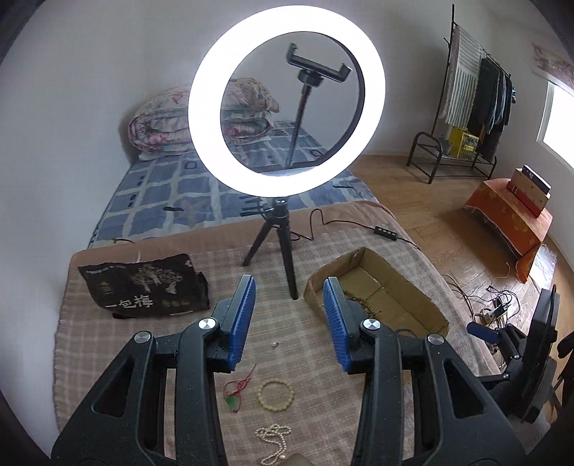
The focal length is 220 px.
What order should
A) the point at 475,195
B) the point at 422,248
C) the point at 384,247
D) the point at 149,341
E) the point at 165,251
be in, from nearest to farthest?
the point at 149,341 < the point at 165,251 < the point at 384,247 < the point at 422,248 < the point at 475,195

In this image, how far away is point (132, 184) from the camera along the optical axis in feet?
2.47

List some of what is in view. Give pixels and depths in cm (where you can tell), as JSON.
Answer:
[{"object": "blue patchwork sheet", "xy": [172, 194], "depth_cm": 68.8}, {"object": "wooden plank floor", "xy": [423, 201], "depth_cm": 136.4}, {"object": "black tripod", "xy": [281, 217], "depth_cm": 36.2}, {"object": "pink checked blanket", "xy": [108, 344]}]

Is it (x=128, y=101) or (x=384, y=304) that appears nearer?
(x=384, y=304)

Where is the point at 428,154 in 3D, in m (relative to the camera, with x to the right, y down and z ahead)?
(1.525, -0.777, 1.955)

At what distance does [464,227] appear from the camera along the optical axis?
1.17m

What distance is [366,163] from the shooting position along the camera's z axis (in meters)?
1.72

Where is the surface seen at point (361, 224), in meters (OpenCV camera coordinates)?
(0.207, -0.005, 0.600)

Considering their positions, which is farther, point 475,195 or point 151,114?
point 475,195

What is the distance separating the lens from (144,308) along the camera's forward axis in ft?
1.09

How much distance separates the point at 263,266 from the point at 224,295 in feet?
0.35

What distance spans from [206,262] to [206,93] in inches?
15.04

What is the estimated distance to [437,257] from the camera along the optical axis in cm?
95.9

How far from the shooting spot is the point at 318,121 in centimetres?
157.8

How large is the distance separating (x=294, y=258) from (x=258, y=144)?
754 mm

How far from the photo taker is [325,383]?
0.29 meters

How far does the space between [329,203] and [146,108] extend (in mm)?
899

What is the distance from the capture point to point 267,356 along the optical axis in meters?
0.33
